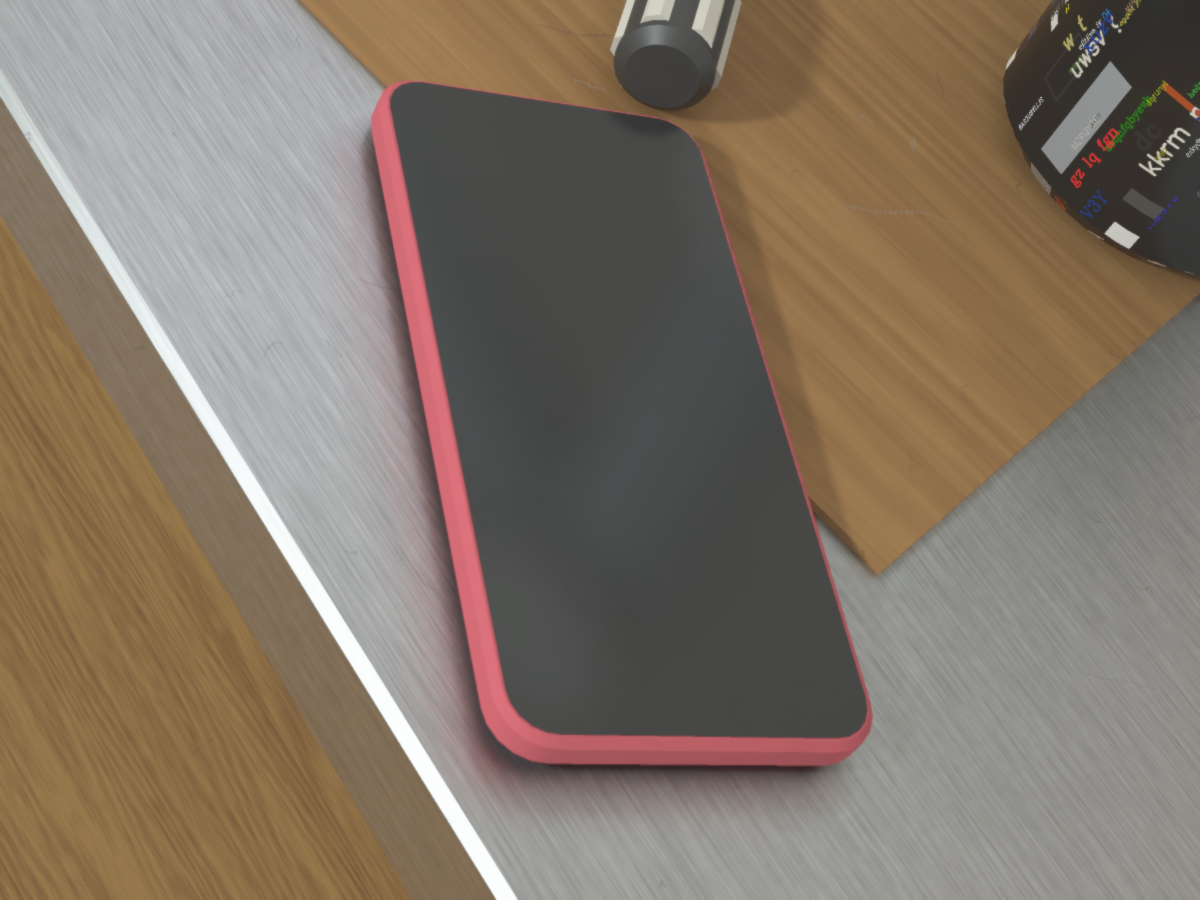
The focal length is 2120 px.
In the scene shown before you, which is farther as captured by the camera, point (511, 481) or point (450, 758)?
point (511, 481)

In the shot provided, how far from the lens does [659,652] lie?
37.8cm

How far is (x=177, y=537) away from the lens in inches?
58.41

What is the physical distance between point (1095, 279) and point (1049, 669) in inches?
4.77

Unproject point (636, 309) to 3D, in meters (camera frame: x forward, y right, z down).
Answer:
(0.428, 0.007, -0.028)

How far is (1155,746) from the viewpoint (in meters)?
0.43

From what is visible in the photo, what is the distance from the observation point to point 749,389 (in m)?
0.43

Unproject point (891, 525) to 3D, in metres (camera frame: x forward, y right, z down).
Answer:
(0.432, 0.059, 0.015)

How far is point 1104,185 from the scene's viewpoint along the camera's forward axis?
50.5 centimetres

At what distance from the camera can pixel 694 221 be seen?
1.481 feet

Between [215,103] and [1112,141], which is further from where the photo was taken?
[1112,141]

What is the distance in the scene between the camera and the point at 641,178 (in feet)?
1.49

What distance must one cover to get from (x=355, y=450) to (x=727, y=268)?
98mm

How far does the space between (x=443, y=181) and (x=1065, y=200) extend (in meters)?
0.17

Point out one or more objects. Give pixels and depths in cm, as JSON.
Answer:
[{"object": "phone", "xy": [609, 441], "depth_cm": 40.4}]

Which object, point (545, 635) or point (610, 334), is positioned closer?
point (545, 635)

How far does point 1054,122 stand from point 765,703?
19.6 cm

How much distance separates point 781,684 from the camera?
0.39m
